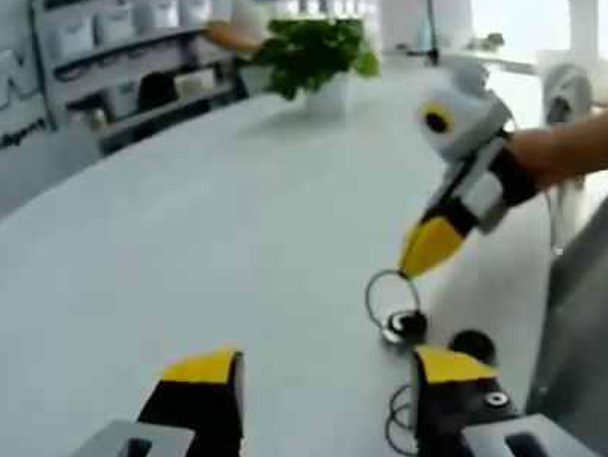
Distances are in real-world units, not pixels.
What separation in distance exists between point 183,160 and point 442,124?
2.138 ft

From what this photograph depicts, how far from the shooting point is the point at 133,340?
292 millimetres

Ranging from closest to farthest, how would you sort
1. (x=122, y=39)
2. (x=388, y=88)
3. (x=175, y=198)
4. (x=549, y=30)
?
(x=175, y=198) < (x=388, y=88) < (x=122, y=39) < (x=549, y=30)

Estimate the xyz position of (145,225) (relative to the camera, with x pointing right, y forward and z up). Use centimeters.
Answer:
(-26.7, 49.5, 0.1)

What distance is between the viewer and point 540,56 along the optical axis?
3.286 metres

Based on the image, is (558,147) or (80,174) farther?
(80,174)

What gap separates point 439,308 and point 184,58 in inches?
117.52

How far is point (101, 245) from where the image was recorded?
0.461 m

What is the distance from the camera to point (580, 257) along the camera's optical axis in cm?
24.3

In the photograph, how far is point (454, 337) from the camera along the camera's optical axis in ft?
0.745

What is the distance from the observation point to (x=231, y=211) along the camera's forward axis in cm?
48.9

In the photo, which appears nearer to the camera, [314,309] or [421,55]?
[314,309]

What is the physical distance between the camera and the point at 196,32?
2.151 meters

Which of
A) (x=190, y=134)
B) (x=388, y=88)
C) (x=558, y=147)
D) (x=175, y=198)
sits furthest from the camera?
(x=388, y=88)

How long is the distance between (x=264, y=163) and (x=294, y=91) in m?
0.317

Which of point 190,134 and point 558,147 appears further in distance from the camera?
point 190,134

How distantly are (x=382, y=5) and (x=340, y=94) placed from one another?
470.0cm

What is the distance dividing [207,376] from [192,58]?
10.071ft

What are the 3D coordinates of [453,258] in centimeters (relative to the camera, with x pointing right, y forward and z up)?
(16.5, 32.8, -3.6)

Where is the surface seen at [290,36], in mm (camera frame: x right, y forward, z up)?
(-43, 770, 524)

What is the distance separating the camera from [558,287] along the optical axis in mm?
262

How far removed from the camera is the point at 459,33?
392.1cm

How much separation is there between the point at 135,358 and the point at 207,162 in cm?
51.6
